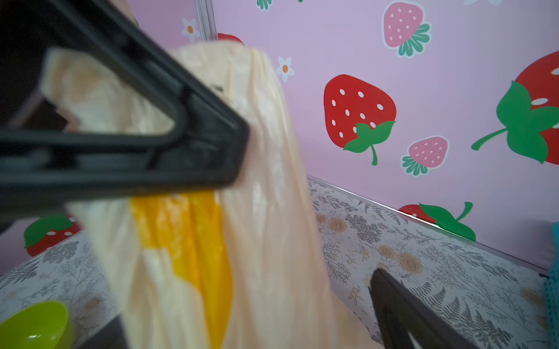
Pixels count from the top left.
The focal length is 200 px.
**Seen from my wrist camera, is the lime-green bowl located at (x=53, y=330) above or below my line, and how far? Answer in a sentence.**
Move 0.248 m down.

**How deep is the lime-green bowl located at (x=53, y=330) relative to the fingertips, in the gripper's pointing direction? Tell me briefly.**
The lime-green bowl located at (x=53, y=330): 0.103 m.

**I need to center on the lime-green bowl located at (x=53, y=330). Shift left or right? Tell me briefly.**
Left, no doubt.

